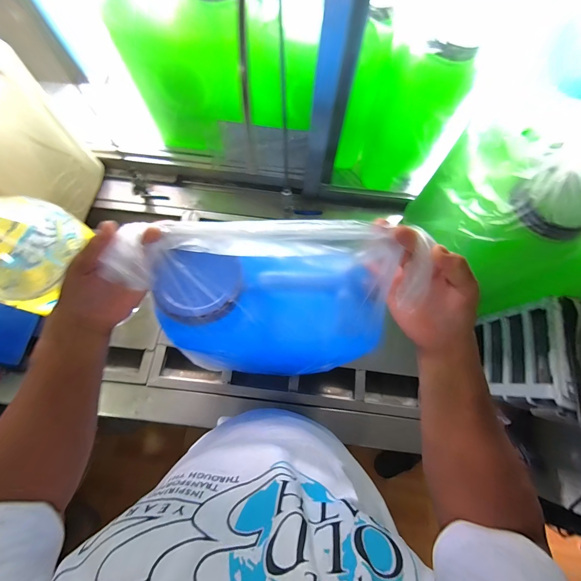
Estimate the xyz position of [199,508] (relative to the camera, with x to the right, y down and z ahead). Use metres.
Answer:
(-0.079, 0.187, 0.245)

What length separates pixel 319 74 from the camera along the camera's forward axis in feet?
1.764

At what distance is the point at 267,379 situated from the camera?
734mm

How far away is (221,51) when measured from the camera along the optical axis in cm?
64.9

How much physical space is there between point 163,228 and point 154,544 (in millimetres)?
270

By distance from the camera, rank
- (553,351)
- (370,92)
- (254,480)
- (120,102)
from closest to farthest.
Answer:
(254,480)
(553,351)
(370,92)
(120,102)

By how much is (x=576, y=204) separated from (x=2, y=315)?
40.62 inches

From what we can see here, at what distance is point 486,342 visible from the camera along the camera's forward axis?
0.704 meters

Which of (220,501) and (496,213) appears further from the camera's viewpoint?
(496,213)

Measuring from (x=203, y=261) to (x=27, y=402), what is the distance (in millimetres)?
229

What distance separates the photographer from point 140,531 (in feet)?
0.708

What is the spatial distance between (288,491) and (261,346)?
206 millimetres

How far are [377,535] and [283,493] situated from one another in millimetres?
80

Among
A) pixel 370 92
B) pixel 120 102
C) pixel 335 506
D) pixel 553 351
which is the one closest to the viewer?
pixel 335 506

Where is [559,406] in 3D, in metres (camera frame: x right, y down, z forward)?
(0.469, 0.202, 0.496)

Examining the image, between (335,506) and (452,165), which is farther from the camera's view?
(452,165)

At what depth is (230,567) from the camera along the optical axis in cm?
20.4

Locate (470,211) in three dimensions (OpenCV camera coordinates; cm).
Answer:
(31.0, -13.6, 49.0)

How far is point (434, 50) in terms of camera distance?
1.795 ft

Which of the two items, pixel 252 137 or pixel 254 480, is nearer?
pixel 254 480

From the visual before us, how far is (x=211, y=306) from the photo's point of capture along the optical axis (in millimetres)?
352

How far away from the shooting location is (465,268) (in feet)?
0.896

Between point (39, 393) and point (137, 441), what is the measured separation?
1.197 m
